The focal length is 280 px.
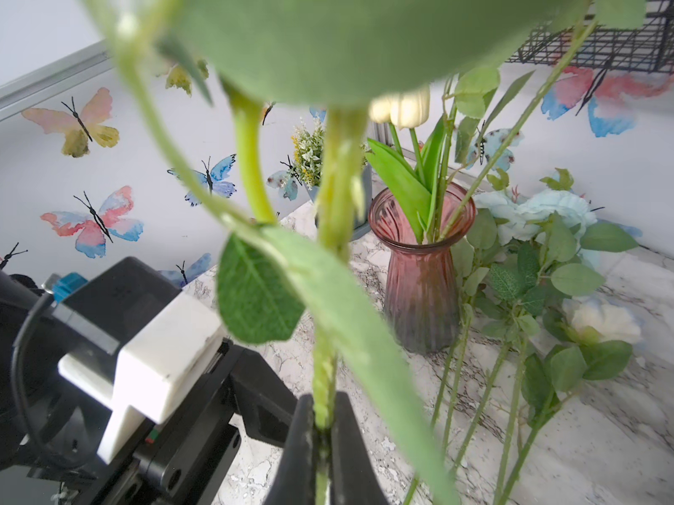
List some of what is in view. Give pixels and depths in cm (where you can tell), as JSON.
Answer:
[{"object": "white rose", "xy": [601, 319], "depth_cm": 34.7}, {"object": "vase", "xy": [421, 271], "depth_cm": 30.6}, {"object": "held flower", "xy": [336, 196]}]

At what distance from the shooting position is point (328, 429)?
3.11 inches

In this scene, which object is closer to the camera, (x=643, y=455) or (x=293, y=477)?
(x=293, y=477)

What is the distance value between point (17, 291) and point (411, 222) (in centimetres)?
28.8

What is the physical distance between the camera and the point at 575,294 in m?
0.312

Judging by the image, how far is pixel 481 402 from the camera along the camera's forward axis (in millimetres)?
360

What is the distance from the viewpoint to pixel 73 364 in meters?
0.094

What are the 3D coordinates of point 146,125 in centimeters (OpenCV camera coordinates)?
(-34.7, -21.5, 48.6)

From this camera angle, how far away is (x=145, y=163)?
513mm

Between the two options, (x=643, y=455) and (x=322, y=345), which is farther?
(x=643, y=455)

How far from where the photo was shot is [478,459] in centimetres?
33.1

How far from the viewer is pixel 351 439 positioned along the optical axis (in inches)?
2.90

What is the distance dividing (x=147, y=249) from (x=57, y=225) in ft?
0.497

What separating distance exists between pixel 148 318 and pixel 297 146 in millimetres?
457

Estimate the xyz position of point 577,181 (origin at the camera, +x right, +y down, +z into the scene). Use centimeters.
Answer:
(38.8, -10.8, 49.2)

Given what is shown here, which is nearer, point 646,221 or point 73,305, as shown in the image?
point 73,305

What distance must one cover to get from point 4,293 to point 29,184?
496 millimetres

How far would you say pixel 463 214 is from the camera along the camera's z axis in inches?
11.05
